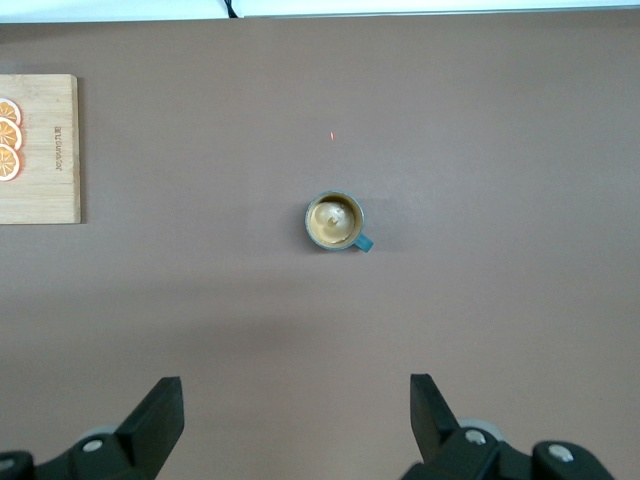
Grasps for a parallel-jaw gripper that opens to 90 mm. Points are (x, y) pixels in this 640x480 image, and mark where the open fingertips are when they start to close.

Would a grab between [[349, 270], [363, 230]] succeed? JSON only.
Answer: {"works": false, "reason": "finger_hits_object"}

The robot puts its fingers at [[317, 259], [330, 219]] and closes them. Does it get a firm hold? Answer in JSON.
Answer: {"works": true}

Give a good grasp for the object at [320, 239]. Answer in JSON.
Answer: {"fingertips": [[338, 217], [366, 196]]}

